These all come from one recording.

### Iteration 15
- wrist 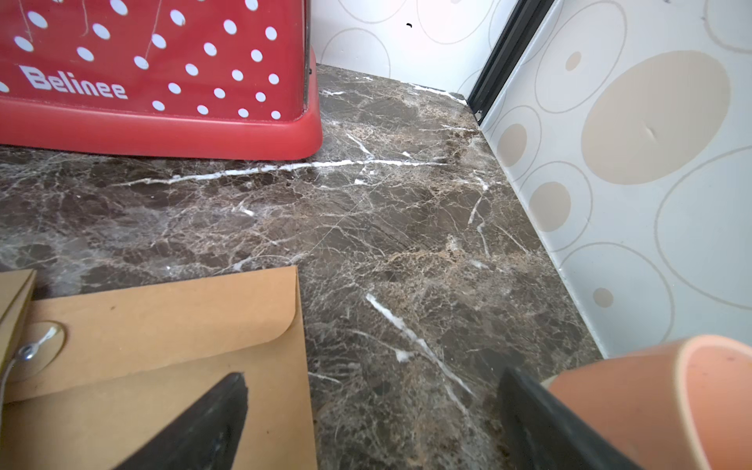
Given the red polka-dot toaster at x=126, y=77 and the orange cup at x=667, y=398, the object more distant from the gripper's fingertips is the red polka-dot toaster.

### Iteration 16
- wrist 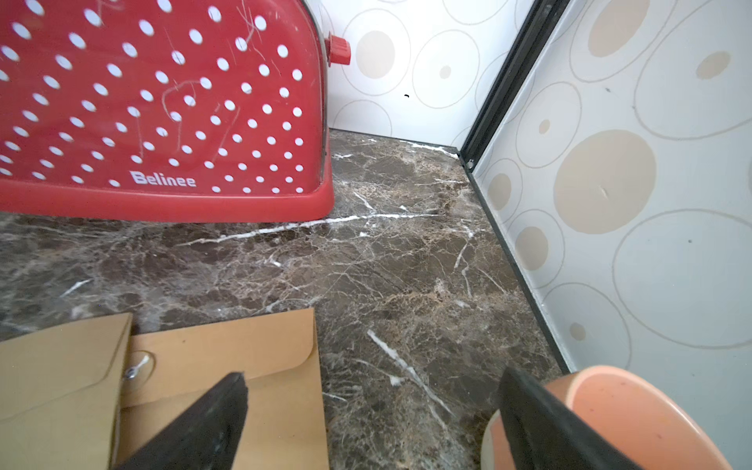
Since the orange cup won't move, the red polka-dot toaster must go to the right in the image to meet it.
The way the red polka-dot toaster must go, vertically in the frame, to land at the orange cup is down.
